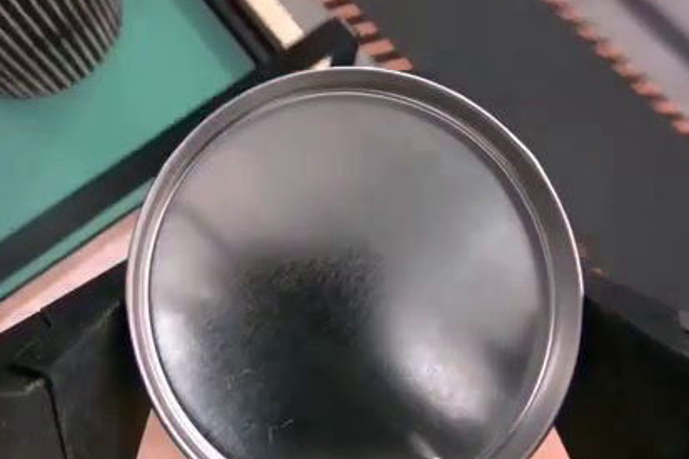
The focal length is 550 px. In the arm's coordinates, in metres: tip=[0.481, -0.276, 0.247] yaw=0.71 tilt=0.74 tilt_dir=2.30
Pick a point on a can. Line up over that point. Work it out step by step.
Can: at (354, 276)
Going straight down, the gripper lands at: (357, 274)
Gap right in the image ≈ -0.002 m
Gap up in the image ≈ -0.006 m
Image right, in the arm's axes = (cos(yaw), sin(yaw)) = (cos(0.71), sin(0.71)) = (0.758, 0.652)
Image up, in the arm's axes = (-sin(yaw), cos(yaw)) = (-0.652, 0.758)
Move = gap right × image right + gap up × image up = -0.002 × (0.758, 0.652) + (-0.006) × (-0.652, 0.758) = (0.002, -0.006) m
Target = tip + move = (0.481, -0.276) + (0.002, -0.006) = (0.483, -0.282) m
Distance to move = √(0.002² + (-0.006)²) = 0.006 m
Lined up to begin with (within 0.02 m)? 0.006 < 0.02, so yes
